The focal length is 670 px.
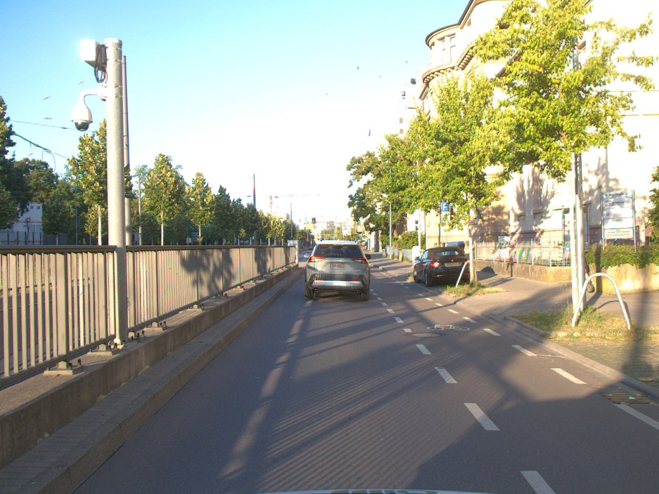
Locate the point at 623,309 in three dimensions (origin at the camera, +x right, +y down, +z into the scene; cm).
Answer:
(597, 121, 1332)

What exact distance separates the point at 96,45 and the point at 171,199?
3088 cm

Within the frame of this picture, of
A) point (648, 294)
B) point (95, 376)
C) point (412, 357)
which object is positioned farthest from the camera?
point (648, 294)

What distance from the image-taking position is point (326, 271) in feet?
58.6

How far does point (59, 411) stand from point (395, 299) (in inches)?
584

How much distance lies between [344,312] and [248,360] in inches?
254

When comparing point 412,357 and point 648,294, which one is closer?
point 412,357

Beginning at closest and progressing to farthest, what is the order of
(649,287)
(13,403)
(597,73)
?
(13,403) → (597,73) → (649,287)

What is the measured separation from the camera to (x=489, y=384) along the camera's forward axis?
7.34m

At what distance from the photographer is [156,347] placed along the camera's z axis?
24.8 feet

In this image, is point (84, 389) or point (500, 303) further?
point (500, 303)

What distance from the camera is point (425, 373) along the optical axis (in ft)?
26.1

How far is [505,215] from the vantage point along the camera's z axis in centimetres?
4201

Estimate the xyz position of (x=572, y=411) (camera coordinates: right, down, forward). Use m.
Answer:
(2.26, 1.46, 6.14)

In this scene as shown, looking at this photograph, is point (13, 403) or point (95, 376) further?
point (95, 376)

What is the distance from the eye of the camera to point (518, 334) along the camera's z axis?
37.5 feet

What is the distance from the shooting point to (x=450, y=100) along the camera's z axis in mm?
21417

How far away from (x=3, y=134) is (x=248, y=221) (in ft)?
165

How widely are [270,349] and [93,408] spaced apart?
438 cm

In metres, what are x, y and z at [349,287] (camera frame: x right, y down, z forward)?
(0.53, 1.05, 17.86)

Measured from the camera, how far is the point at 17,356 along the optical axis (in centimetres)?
467

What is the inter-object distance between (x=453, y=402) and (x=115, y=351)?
3.30 meters

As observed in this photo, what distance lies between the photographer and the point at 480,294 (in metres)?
19.7
